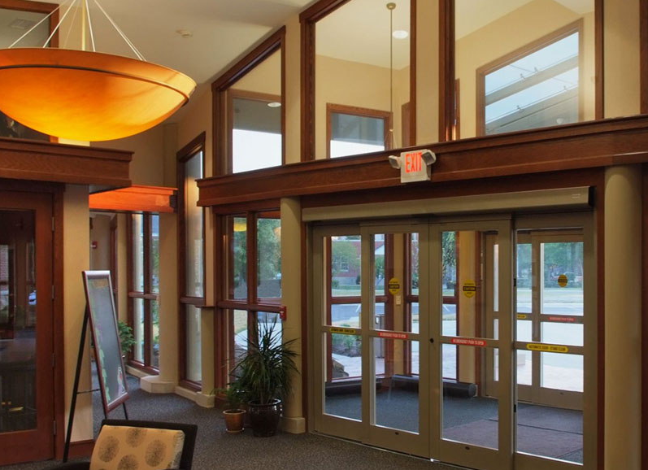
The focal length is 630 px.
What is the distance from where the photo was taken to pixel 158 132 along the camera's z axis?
30.8 ft

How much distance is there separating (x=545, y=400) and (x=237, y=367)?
305cm

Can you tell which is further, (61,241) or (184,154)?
(184,154)

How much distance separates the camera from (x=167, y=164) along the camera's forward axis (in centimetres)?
927

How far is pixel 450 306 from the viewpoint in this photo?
5.31 meters

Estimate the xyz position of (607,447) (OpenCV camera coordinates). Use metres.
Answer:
(1.87, 1.40, 4.17)

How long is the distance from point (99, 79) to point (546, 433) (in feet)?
13.2

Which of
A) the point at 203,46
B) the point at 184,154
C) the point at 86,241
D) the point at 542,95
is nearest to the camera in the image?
the point at 542,95

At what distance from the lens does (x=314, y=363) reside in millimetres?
6230

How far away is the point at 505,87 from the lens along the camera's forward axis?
4.83 m

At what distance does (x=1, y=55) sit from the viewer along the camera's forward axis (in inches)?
99.7

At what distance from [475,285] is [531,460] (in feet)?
4.58

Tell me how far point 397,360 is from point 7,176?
3.61 m

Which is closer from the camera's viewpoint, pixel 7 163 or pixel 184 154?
pixel 7 163

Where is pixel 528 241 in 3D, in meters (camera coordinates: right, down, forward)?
(1.59, 0.05, 4.90)

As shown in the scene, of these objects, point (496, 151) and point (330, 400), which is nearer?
point (496, 151)

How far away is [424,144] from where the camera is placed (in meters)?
5.16

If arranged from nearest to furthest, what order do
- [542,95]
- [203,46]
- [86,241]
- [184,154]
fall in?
[542,95]
[86,241]
[203,46]
[184,154]

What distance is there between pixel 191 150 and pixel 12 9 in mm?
3272

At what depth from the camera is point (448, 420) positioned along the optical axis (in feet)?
17.4

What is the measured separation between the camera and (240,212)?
7183mm

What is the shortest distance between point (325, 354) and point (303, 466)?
49.3 inches

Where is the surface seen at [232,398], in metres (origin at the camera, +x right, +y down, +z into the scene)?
(-0.91, 1.61, 6.22)
